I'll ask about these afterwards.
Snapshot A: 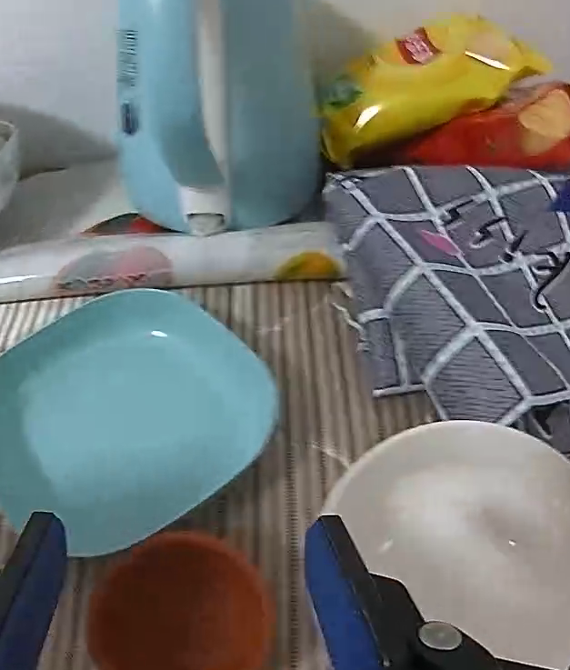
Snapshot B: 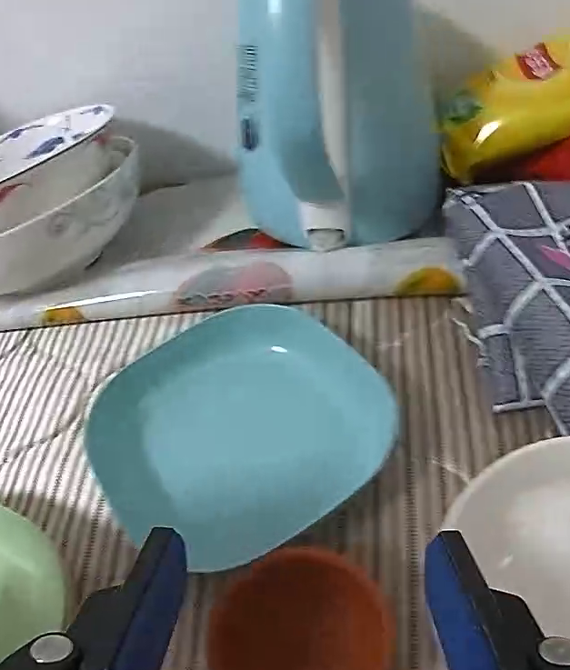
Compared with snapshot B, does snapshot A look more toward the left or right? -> Right.
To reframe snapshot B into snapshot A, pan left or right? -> Right.
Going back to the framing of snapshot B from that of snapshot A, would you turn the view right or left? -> Left.
